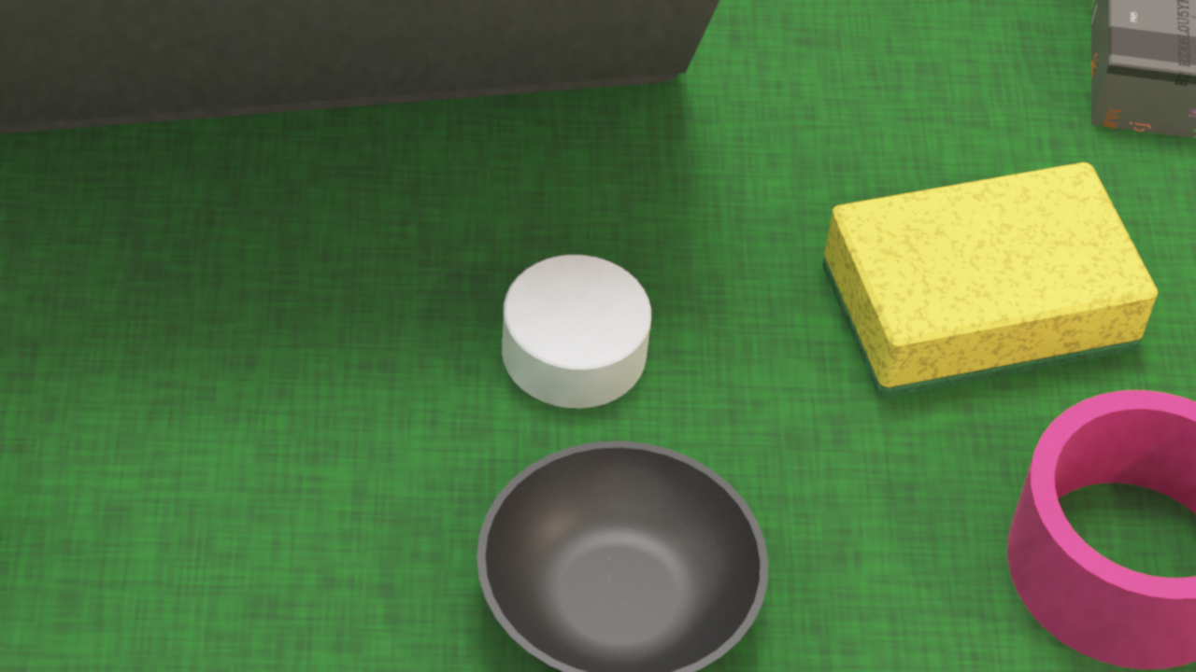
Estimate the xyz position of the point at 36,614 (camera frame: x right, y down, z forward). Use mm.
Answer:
(-204, 102, 970)

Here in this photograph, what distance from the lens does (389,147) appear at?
1.124m

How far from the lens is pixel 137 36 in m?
1.026

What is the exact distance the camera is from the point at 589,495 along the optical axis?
100.3cm

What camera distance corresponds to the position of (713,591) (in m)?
0.985

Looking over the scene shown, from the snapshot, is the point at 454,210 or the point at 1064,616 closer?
the point at 1064,616

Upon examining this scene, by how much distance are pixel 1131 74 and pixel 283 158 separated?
0.360m

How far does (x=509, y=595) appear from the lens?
97.2 cm

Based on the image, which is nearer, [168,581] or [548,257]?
[168,581]

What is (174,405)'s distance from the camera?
103.3cm

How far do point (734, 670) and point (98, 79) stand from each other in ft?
1.146

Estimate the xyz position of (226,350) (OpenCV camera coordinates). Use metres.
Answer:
(-0.147, 0.006, 1.051)

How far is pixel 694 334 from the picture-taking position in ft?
3.513

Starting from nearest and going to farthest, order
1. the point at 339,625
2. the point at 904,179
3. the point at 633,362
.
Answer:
the point at 339,625 → the point at 633,362 → the point at 904,179

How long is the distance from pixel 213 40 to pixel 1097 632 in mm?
406

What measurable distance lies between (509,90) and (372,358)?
154 millimetres

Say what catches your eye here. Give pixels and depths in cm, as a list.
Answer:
- cylinder [576,330]: 103.4 cm

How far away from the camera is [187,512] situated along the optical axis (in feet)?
3.288
